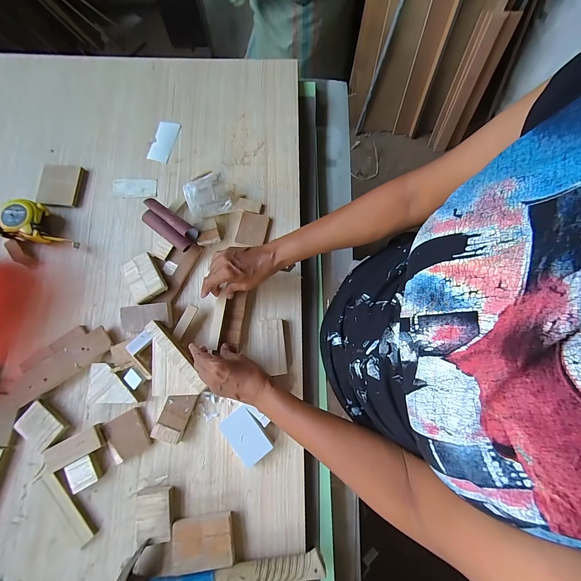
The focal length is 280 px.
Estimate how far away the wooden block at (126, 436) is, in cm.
44.2
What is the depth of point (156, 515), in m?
0.403
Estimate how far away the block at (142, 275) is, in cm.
48.5
